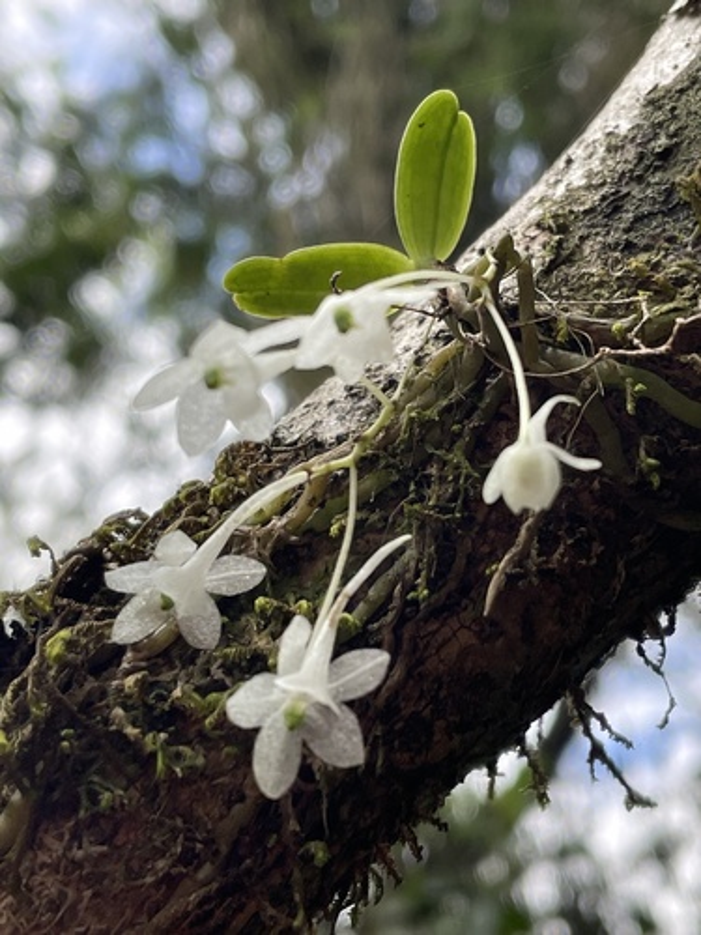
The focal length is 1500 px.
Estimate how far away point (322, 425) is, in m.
0.18
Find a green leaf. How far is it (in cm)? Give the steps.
Location: (309, 275)
Edges: (227, 290), (406, 257)
Span in the image = sqrt((406 - 227)^2 + (290 - 257)^2) = 182 px
Actual span ≈ 2.1 cm
Distance from the camera = focal length * actual span / span in the image = 1500 * 2.1 / 182 = 17.3 cm
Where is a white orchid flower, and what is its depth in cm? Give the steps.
Location: (313, 689)
Edges: (268, 797), (354, 472)
Span in the image = sqrt((354 - 268)^2 + (797 - 472)^2) = 336 px
Actual span ≈ 3.0 cm
Distance from the camera = focal length * actual span / span in the image = 1500 * 3.0 / 336 = 13.4 cm
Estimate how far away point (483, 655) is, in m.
0.16
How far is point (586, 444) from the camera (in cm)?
16.5
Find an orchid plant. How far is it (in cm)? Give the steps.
Location: (245, 406)
Edges: (257, 782), (436, 92)
Span in the image = sqrt((436 - 257)^2 + (782 - 92)^2) = 713 px
Actual span ≈ 6.5 cm
Distance from the camera = focal length * actual span / span in the image = 1500 * 6.5 / 713 = 13.7 cm
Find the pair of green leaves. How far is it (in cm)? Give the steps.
Location: (415, 221)
Edges: (258, 315), (473, 146)
Span in the image = sqrt((473 - 258)^2 + (315 - 146)^2) = 273 px
Actual span ≈ 3.1 cm
Distance from the camera = focal length * actual span / span in the image = 1500 * 3.1 / 273 = 17.0 cm
